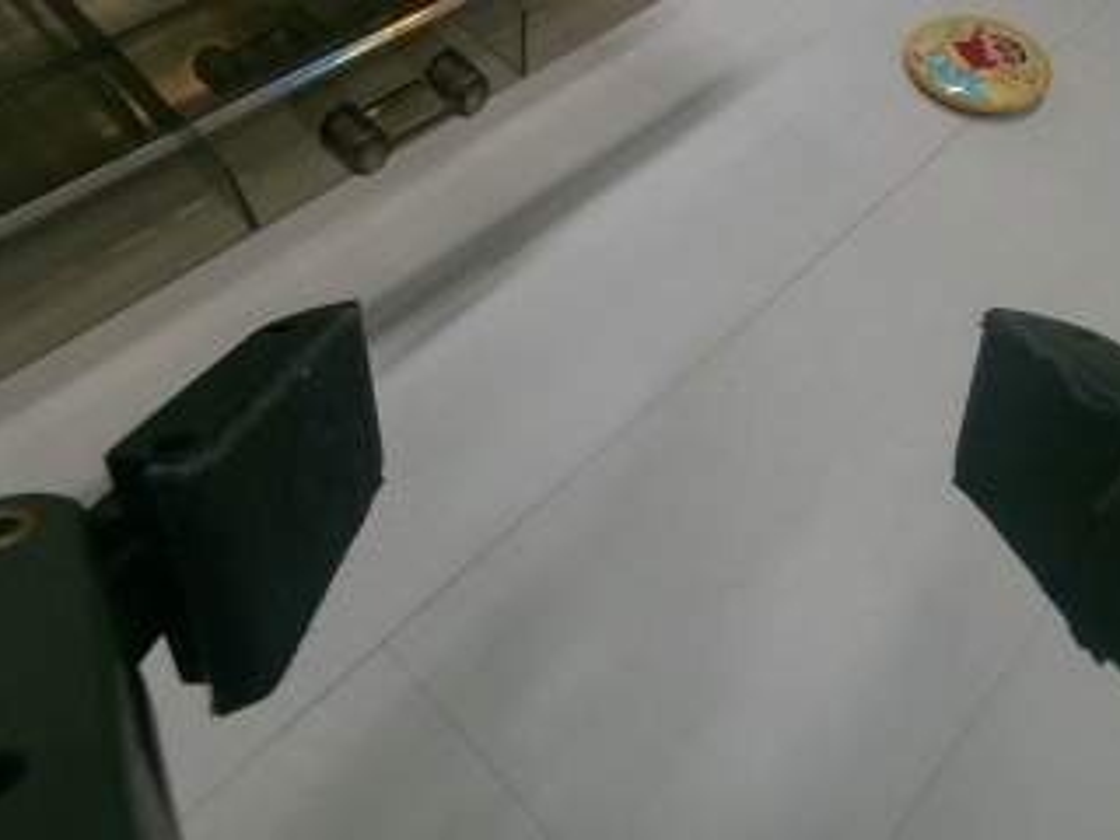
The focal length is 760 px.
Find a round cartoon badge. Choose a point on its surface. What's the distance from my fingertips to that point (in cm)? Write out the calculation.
Where the fingertips would meet: pixel (653, 387), depth ≈ 10.8 cm
Round cartoon badge: pixel (978, 61), depth ≈ 23.2 cm
Ahead = object depth - fingertip depth = 23.2 - 10.8 = 12.4 cm
Right of the fingertips ≈ 10.6 cm
Down from the fingertips ≈ -10.6 cm
Distance = √(ahead² + right² + down²) = √(12.4² + 10.6² + (-10.6)²) = 19.5 cm
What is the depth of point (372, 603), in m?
0.15
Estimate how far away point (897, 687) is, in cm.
15.0
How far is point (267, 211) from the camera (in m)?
0.15
